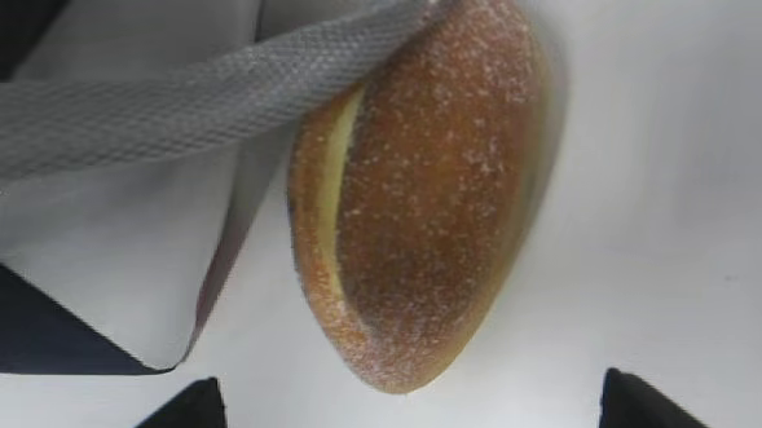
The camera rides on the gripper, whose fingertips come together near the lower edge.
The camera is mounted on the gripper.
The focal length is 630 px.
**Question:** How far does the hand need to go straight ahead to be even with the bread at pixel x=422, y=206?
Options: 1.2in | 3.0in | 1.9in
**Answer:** 1.9in

